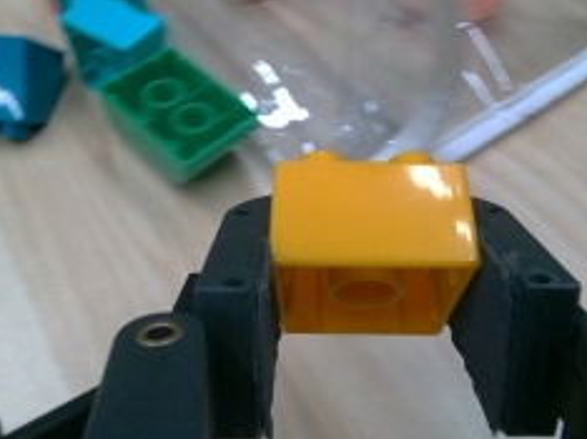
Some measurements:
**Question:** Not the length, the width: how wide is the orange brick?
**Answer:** Around 3.0 centimeters.

